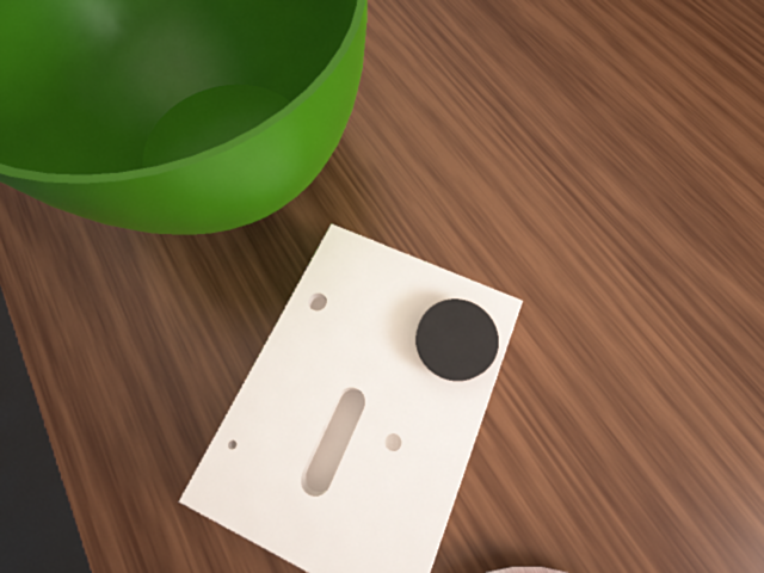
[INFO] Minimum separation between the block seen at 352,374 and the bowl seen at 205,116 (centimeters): 3.1cm
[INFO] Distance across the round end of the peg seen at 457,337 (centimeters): 5.2cm
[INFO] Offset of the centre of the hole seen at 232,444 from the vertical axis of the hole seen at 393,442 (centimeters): 9.5cm
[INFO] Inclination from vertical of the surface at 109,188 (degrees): 1 degree
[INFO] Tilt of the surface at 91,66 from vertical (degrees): 26 degrees
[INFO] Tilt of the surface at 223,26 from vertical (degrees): 30 degrees
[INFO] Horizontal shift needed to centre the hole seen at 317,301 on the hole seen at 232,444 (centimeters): 10.0cm
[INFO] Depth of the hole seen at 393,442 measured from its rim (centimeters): 0.4cm
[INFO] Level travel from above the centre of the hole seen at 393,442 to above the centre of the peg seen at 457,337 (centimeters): 7.3cm
